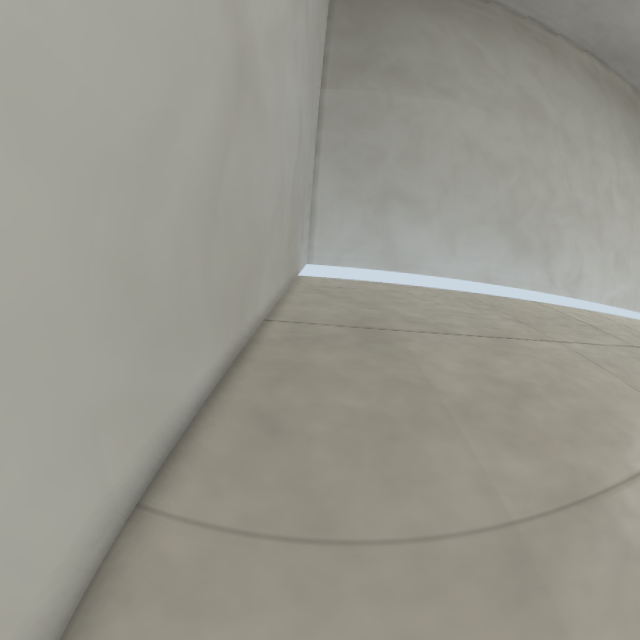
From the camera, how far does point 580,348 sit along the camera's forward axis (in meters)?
0.70

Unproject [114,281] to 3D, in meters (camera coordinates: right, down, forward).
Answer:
(-0.150, -0.028, 0.177)

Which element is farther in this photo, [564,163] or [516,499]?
[564,163]

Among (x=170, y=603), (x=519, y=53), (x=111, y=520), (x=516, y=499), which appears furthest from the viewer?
(x=519, y=53)

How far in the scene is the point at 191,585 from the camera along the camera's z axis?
133 millimetres

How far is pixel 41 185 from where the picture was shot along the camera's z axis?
0.09 meters

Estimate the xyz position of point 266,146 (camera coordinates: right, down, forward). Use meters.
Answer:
(-0.120, -0.389, 0.573)

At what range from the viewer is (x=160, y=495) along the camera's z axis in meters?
0.21

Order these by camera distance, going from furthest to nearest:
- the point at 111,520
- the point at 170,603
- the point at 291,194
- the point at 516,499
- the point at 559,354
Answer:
the point at 291,194 → the point at 559,354 → the point at 516,499 → the point at 111,520 → the point at 170,603

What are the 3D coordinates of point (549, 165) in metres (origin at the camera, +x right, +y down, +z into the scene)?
(2.202, -1.482, 1.939)

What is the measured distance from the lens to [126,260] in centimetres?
18.9

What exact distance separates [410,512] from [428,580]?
0.242 feet

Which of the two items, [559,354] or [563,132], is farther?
[563,132]

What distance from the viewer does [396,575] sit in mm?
157

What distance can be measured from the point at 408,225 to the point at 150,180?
2.25 metres

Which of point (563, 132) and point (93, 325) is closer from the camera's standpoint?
point (93, 325)

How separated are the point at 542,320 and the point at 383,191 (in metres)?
1.55

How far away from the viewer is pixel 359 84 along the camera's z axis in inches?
73.28

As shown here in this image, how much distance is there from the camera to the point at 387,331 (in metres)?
0.75

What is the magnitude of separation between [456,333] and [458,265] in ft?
5.75

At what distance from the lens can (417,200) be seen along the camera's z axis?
83.89 inches

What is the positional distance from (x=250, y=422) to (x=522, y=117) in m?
3.20

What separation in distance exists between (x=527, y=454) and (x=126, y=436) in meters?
0.44
